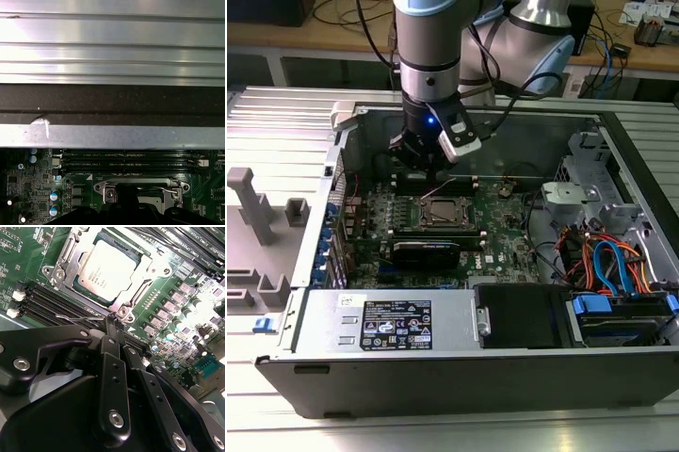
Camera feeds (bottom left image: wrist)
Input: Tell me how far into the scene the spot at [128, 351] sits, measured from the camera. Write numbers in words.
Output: five inches
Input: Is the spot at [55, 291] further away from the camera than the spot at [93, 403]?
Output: yes
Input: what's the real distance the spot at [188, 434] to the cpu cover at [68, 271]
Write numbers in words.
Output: six inches
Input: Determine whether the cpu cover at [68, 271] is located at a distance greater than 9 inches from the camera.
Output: no
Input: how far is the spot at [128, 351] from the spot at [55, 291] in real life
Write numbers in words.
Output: four inches
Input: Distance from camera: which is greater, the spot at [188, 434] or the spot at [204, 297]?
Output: the spot at [204, 297]
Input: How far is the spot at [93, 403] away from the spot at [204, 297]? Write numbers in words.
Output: six inches
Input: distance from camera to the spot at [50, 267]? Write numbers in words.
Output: seven inches
